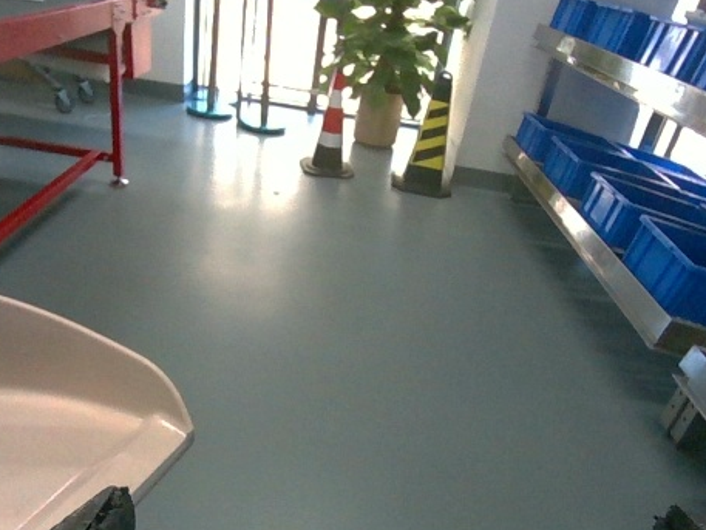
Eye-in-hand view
How far ahead, along the approach direction, is the tray from the gripper fingers? Reply in plain English.
Still 14.5 cm.
sideways move needed to align with the tray? Reply in plain English.
16.7 cm left, more or less.
